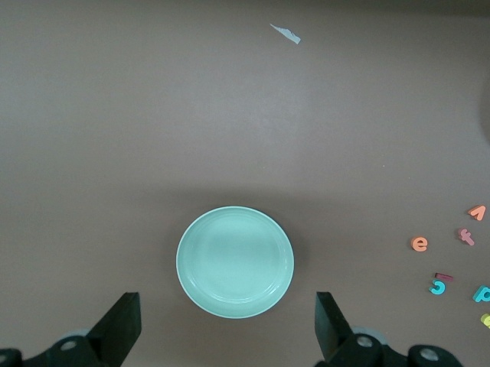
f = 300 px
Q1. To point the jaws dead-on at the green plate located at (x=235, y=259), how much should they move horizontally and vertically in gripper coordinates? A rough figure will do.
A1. 1 cm left, then 10 cm down

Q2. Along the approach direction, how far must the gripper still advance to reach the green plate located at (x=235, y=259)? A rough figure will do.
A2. ~35 cm

